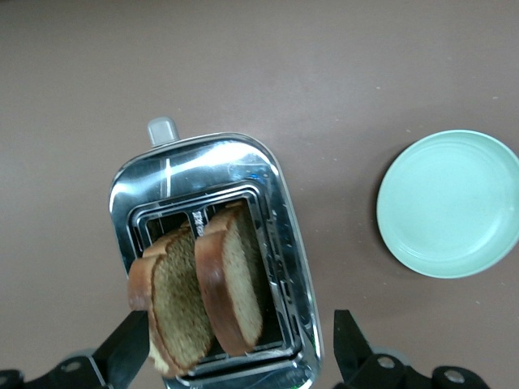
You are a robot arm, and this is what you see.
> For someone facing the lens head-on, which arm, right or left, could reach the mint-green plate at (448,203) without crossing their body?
left
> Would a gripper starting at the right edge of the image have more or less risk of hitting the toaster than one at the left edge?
less
